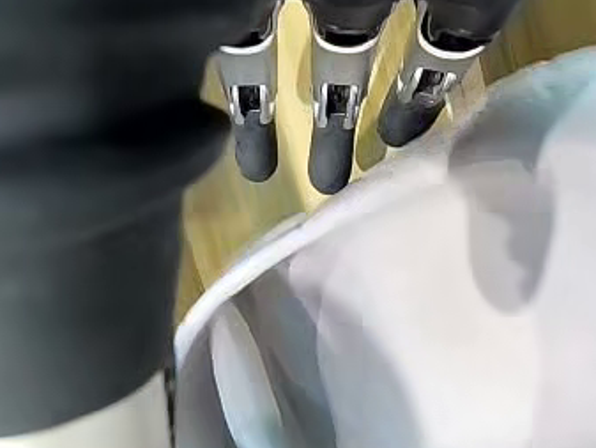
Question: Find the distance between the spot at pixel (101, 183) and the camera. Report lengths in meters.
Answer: 0.046 meters

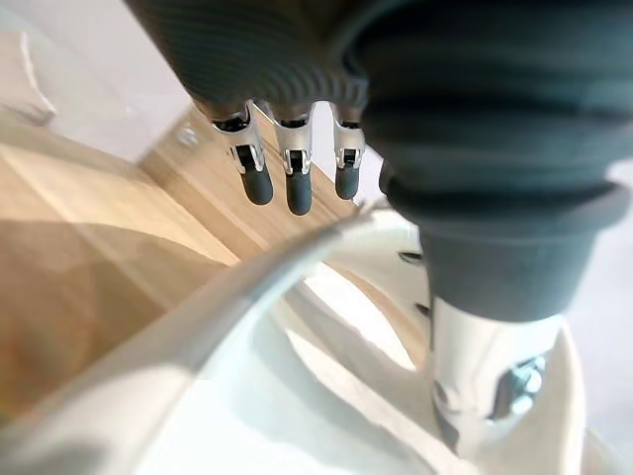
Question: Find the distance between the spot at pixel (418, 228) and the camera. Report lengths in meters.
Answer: 0.065 meters

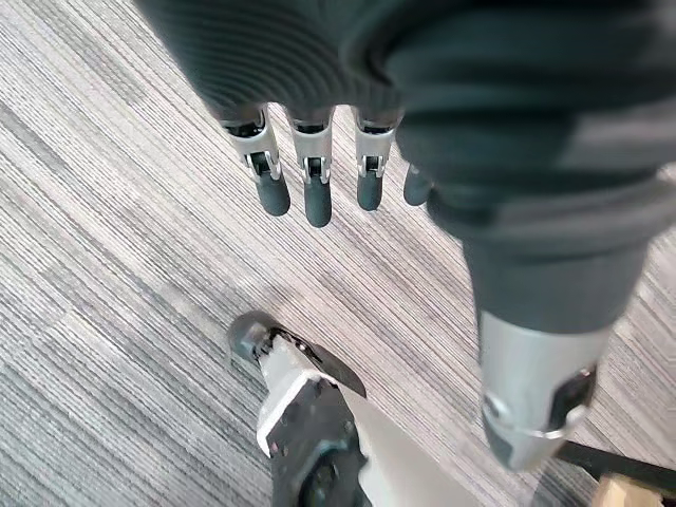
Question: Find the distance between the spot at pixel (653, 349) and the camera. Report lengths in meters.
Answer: 0.534 meters

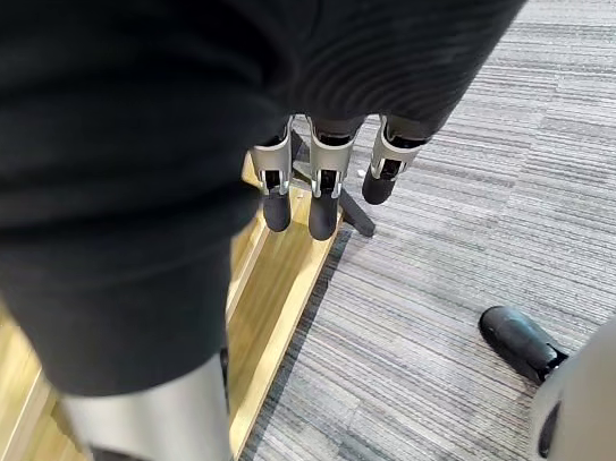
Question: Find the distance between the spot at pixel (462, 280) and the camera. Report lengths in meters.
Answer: 0.547 meters

